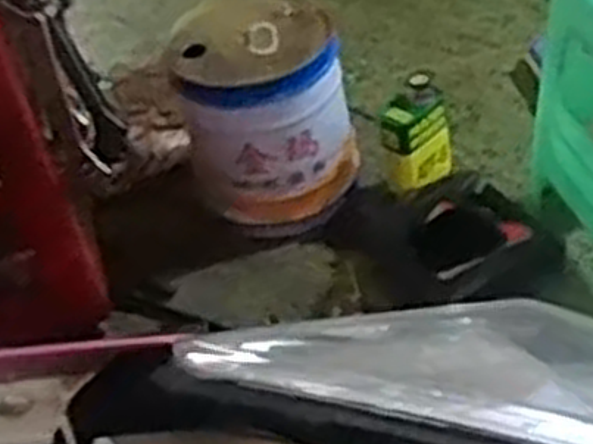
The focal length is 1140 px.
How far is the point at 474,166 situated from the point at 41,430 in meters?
1.32

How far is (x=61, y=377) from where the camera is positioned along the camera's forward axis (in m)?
0.70

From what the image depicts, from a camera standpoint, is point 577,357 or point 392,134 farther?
point 392,134

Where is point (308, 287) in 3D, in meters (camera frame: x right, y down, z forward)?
(0.019, 0.102, 1.795)

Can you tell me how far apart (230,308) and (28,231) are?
1.033 ft

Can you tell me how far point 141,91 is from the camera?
2.10 m

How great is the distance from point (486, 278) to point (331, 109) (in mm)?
355

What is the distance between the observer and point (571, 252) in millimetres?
1739

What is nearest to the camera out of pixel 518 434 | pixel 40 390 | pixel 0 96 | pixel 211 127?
pixel 518 434

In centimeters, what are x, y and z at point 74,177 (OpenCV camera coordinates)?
(-29.8, -6.1, 157.9)

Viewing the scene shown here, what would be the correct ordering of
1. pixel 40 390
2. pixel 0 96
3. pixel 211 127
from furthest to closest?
pixel 211 127, pixel 0 96, pixel 40 390

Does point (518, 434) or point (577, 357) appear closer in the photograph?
point (518, 434)

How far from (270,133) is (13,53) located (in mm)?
428

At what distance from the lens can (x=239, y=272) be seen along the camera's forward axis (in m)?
1.82

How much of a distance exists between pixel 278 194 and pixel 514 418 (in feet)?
3.87

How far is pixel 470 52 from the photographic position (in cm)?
213.3

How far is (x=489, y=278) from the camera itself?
1675 mm

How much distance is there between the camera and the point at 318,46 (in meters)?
1.76

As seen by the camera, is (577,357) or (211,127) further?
(211,127)

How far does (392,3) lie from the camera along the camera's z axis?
2.12 m

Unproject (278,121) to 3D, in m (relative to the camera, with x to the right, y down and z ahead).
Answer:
(-0.026, -0.153, 1.738)

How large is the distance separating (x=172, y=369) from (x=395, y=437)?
14.4 cm

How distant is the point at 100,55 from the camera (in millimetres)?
2413
